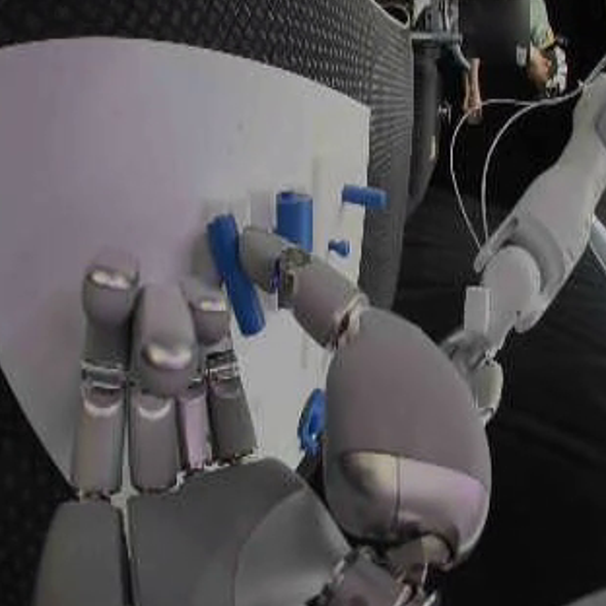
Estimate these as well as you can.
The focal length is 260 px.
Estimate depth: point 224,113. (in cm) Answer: 12.4 cm.
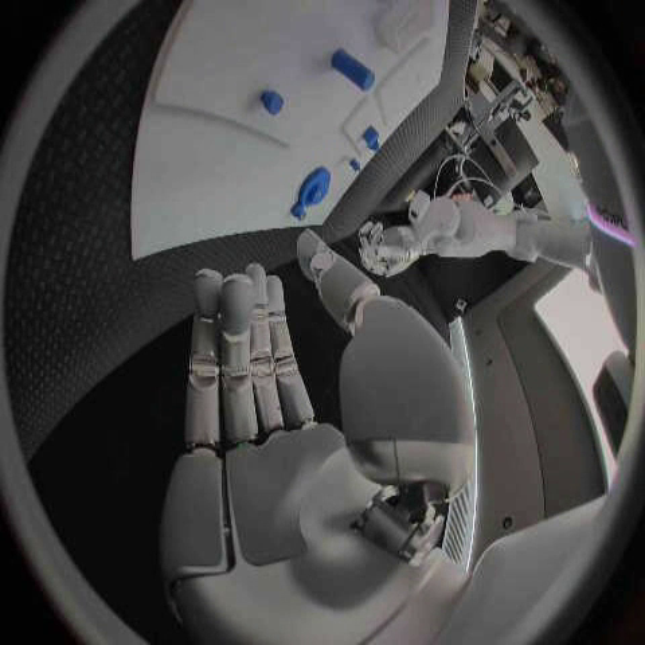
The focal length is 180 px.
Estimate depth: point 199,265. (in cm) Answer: 20.1 cm.
